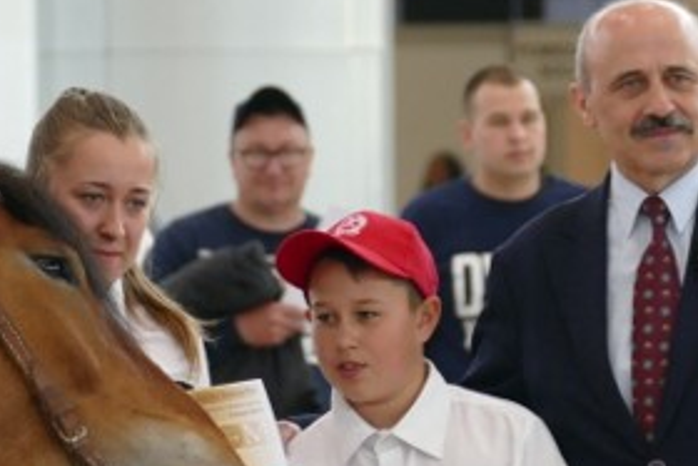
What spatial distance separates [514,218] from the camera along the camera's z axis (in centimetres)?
999

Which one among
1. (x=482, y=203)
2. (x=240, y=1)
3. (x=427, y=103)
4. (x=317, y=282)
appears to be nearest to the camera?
(x=317, y=282)

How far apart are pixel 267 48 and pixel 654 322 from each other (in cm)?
988

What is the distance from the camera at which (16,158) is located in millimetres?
15501

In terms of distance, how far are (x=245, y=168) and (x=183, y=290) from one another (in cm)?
143

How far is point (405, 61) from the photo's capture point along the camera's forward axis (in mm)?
28700

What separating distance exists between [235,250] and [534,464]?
10.7 feet

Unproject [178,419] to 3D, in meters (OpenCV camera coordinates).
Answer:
(-0.19, 0.21, 4.19)

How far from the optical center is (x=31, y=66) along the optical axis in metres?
15.9

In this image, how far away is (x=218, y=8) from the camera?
1508 centimetres

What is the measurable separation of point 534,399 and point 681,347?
12.5 inches

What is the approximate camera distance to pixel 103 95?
218 inches

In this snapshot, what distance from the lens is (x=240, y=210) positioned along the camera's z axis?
9609 mm

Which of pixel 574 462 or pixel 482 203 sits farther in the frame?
pixel 482 203

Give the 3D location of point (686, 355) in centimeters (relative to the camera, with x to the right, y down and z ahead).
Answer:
(46, 17, 517)

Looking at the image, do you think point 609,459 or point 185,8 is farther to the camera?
point 185,8

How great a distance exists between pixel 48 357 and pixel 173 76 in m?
11.0

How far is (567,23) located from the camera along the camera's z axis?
28.3 metres

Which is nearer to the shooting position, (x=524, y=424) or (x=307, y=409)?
(x=524, y=424)

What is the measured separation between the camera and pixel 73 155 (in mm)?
5326

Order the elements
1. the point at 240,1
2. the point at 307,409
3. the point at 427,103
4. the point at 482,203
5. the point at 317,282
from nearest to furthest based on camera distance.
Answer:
the point at 317,282 < the point at 307,409 < the point at 482,203 < the point at 240,1 < the point at 427,103

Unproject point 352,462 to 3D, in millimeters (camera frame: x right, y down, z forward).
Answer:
(5, 315, 5247)

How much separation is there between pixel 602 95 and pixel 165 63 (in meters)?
9.90
